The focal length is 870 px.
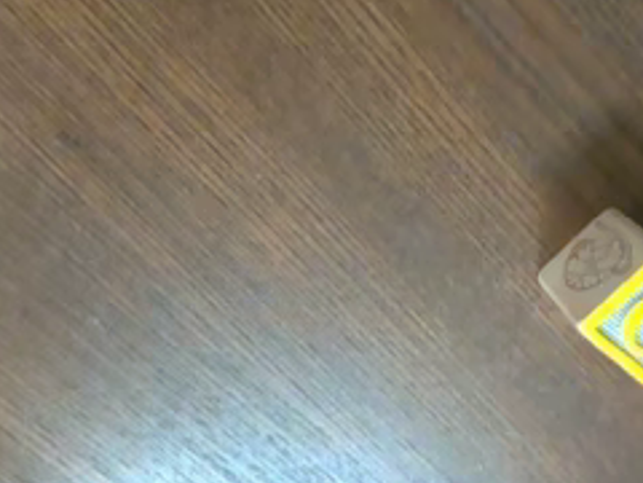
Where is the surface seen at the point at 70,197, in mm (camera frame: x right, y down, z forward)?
(-70, -12, 236)

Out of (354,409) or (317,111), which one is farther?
(354,409)

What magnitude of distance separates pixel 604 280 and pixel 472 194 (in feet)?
0.13

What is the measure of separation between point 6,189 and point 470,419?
15.8cm

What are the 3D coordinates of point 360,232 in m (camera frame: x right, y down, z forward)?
(0.010, -0.003, 0.252)

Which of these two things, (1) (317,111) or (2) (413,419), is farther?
(2) (413,419)

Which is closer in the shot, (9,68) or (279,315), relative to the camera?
(9,68)

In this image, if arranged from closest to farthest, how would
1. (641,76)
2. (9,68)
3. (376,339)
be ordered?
(9,68) < (641,76) < (376,339)

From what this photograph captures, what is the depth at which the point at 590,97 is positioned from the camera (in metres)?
0.24

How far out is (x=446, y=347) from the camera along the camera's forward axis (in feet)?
0.89

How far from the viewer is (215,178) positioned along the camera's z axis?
0.785ft

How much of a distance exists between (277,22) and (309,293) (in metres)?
0.08

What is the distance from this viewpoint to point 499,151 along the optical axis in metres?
0.25

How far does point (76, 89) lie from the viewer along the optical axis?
22.4 cm

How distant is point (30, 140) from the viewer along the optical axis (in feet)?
0.75

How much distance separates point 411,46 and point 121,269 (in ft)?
0.33

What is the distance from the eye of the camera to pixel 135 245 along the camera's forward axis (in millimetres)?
244

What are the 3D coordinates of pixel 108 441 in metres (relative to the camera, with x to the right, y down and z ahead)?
(-0.067, 0.063, 0.270)

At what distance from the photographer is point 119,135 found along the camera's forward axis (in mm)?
230

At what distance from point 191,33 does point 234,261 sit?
67 millimetres

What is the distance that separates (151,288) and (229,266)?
0.02m

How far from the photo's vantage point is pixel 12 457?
0.882ft

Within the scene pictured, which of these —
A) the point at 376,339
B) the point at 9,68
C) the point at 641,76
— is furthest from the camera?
the point at 376,339
